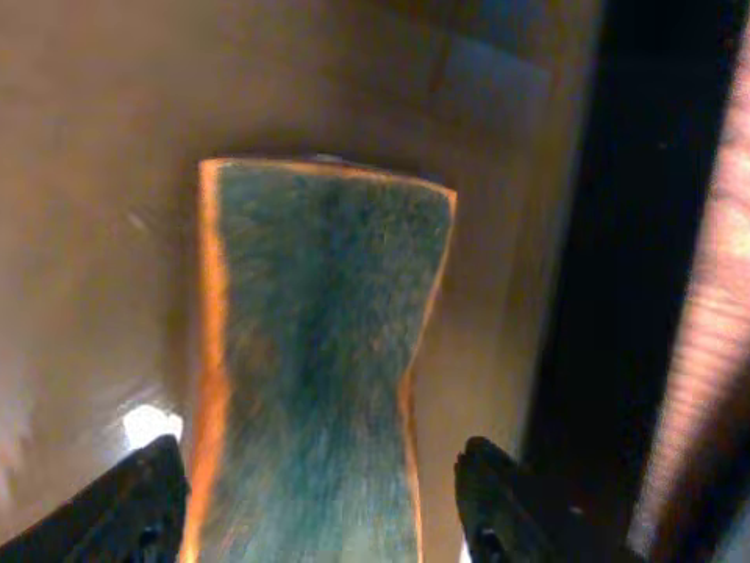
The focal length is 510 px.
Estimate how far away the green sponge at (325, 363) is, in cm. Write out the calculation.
Physical size: about 4.1 cm
Endpoints: (204, 358), (408, 368)
Size in pixels = sqrt((408 - 204)^2 + (368 - 358)^2) = 204 px
Depth = focal length * physical size / size in pixels = 510 * 4.1 / 204 = 10.2 cm
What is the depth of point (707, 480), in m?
0.14
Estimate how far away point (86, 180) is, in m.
0.12
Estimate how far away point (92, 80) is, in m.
0.11
